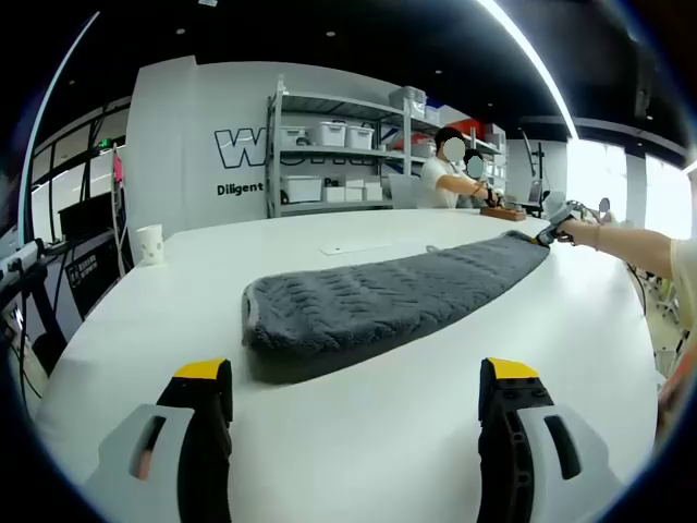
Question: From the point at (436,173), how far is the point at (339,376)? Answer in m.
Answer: 1.606 metres.

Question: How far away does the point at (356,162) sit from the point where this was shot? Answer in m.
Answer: 2.871 metres.

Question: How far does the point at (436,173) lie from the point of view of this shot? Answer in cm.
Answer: 147.5 centimetres.

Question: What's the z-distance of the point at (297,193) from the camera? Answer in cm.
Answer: 223.7 centimetres.

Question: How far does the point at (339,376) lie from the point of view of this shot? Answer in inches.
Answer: 6.2 inches.

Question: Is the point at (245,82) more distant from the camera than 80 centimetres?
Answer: Yes.

